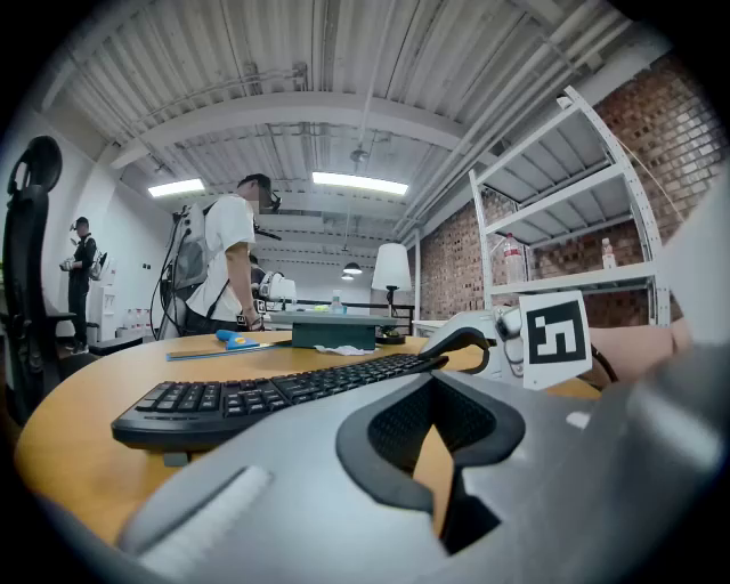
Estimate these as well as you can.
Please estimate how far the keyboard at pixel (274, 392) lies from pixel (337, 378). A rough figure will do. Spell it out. Eight centimetres.
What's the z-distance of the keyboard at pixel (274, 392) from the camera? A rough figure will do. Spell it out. Fourteen centimetres.
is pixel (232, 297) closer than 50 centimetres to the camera No.
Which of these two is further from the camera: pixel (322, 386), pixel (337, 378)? Pixel (337, 378).
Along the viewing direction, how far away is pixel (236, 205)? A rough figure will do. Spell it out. Sixty-one centimetres.
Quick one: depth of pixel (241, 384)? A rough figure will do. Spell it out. Fourteen centimetres.
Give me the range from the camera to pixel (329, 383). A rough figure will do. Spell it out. Eighteen centimetres.
